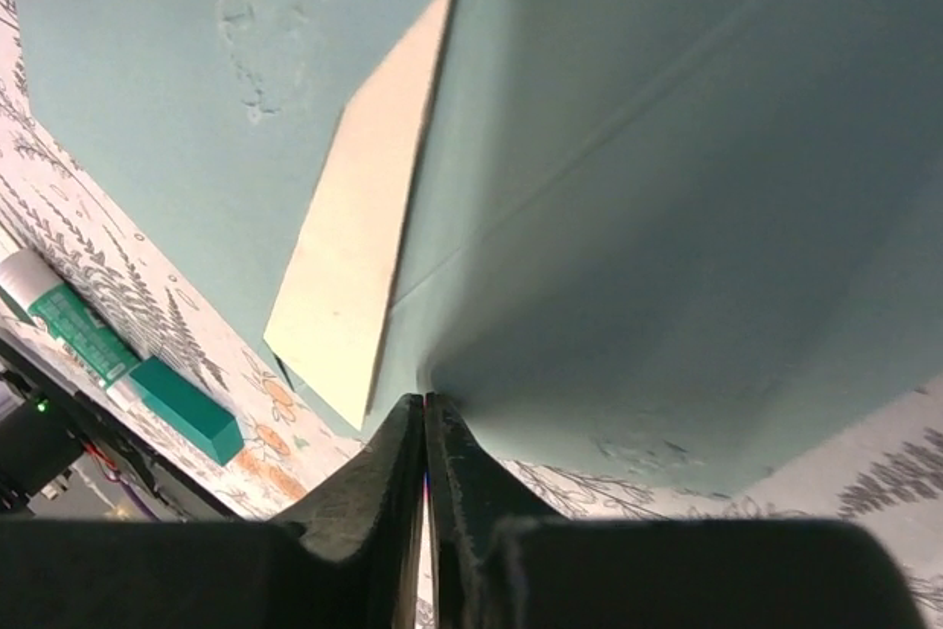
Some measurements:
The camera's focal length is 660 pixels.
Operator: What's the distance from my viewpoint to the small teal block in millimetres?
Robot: 266 mm
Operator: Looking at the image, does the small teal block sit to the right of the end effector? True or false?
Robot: False
